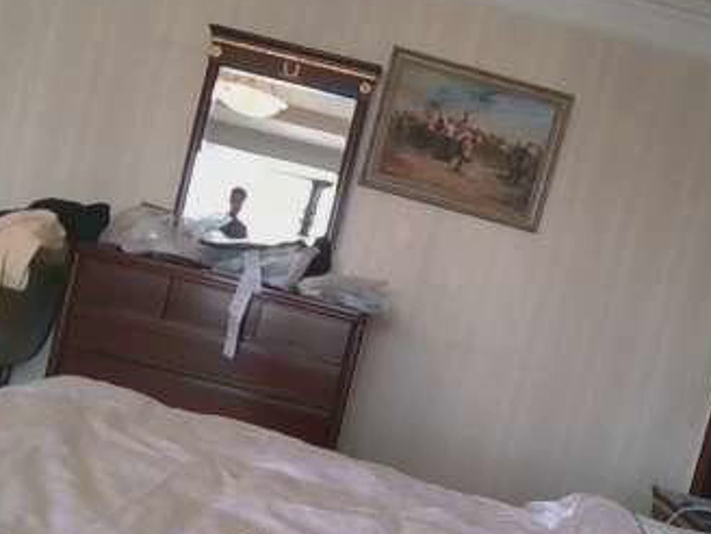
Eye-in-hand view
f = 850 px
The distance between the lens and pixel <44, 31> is 393.4cm.
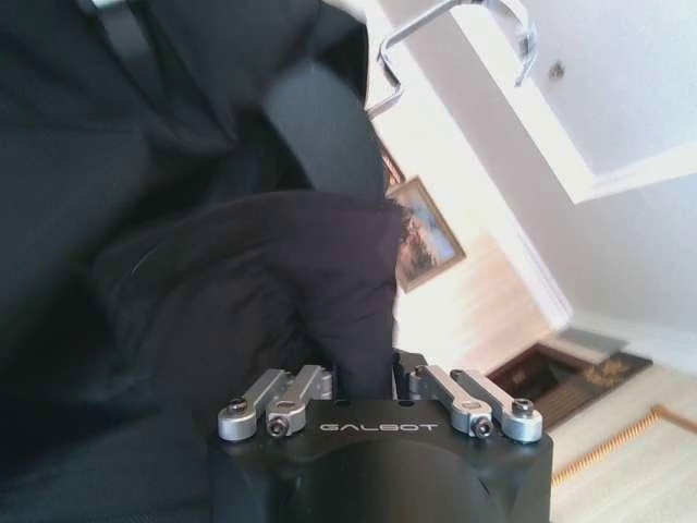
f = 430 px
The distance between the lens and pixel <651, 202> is 210.6cm.
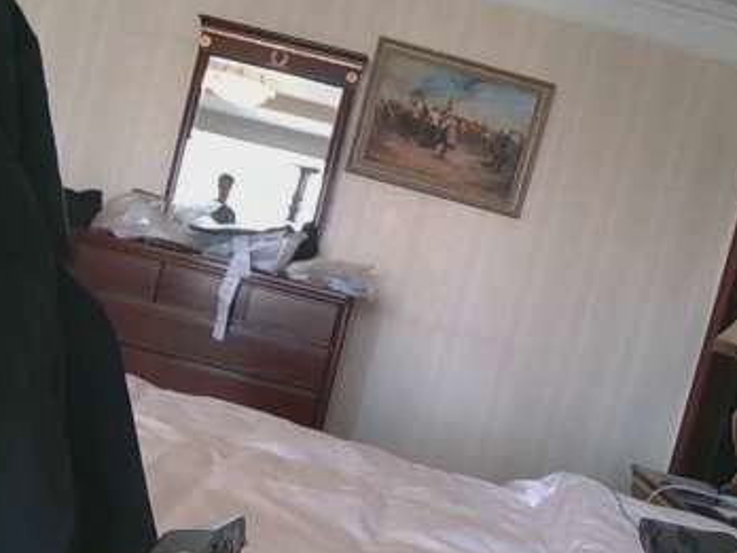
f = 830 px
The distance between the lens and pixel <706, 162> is 374.1cm.
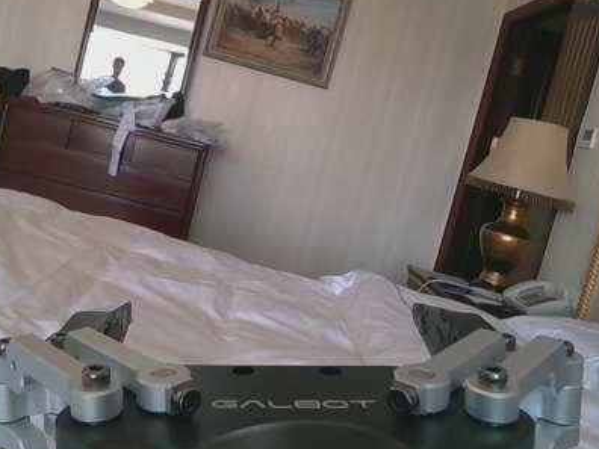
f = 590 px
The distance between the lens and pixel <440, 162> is 388.3cm.
